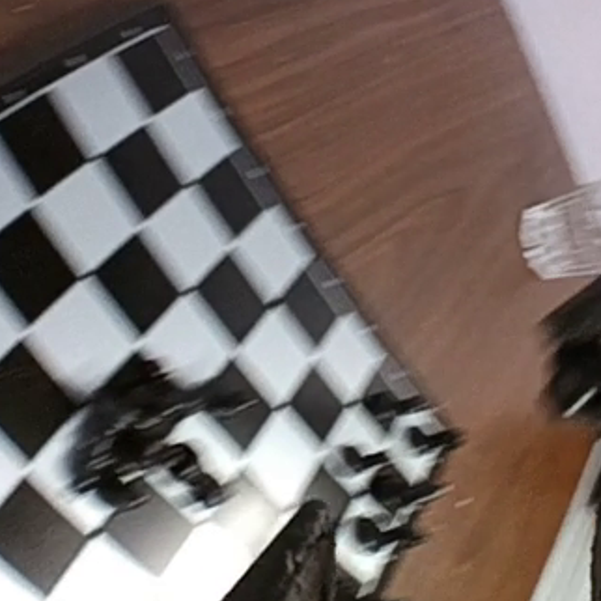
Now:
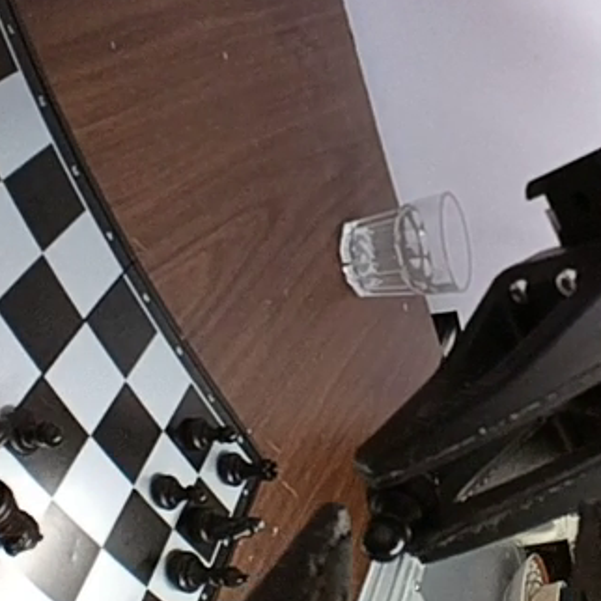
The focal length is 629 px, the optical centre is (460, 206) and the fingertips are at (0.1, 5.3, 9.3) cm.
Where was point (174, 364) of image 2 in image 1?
[355, 344]
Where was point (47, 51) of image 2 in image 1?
[221, 70]
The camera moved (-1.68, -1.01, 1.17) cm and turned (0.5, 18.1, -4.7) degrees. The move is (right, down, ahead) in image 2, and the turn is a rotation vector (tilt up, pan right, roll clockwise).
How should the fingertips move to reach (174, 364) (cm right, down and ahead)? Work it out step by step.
Match in image 1: (355, 344)
Lens distortion: too large to triangulate
Depth ≈ 26.2 cm
Right of the camera ≈ -13.1 cm
Down from the camera ≈ 7.2 cm
Offset = (right, down, depth) - fingertips = (-13.1, 7.2, 26.2) - (0.1, 5.3, 9.3) = (-13.2, 1.9, 16.9) cm
Between the fingers? no
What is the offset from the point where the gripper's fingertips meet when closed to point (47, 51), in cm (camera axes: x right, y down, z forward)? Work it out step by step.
Match in image 1: (221, 70)
Lens distortion: too large to triangulate
Depth ≈ 23.0 cm
Right of the camera ≈ -18.1 cm
Down from the camera ≈ -6.8 cm
Offset = (right, down, depth) - fingertips = (-18.1, -6.8, 23.0) - (0.1, 5.3, 9.3) = (-18.2, -12.1, 13.7) cm
Between the fingers? no
